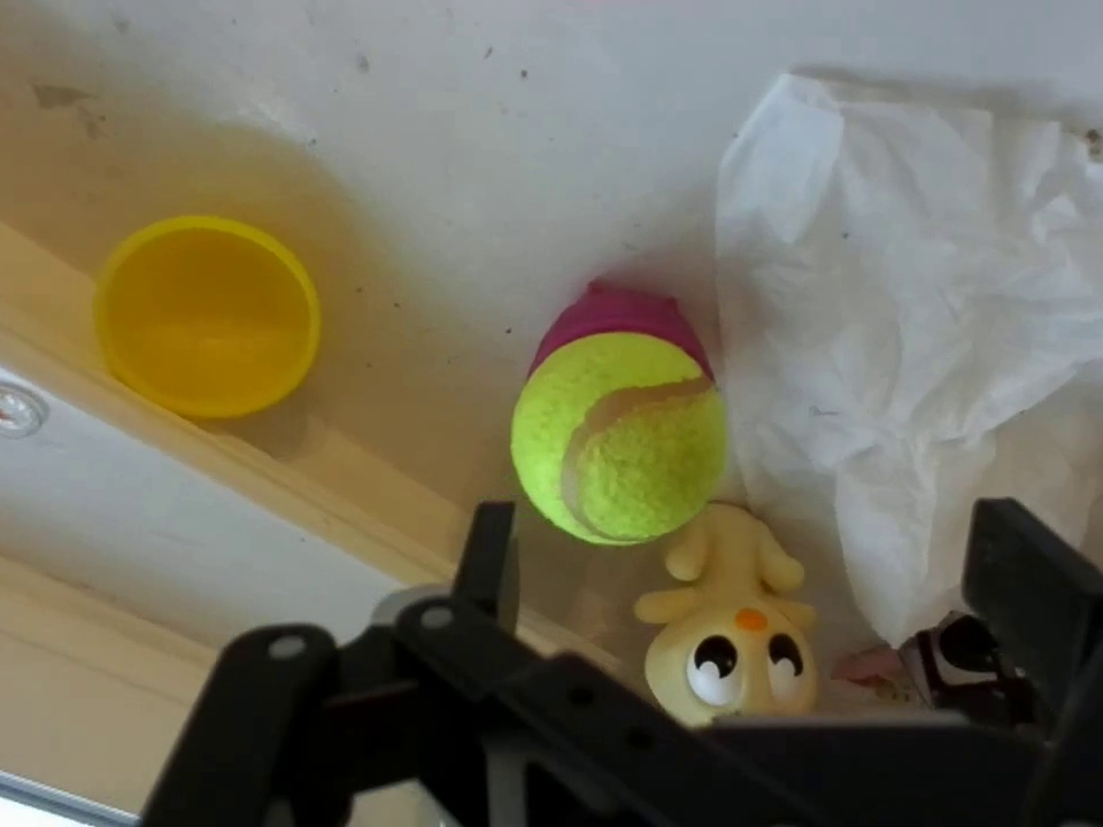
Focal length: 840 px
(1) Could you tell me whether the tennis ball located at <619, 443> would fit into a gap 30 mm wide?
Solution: no
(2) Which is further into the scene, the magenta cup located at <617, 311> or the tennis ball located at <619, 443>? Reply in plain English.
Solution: The farther one is the magenta cup.
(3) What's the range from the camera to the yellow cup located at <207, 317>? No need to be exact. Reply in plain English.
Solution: 266 mm.
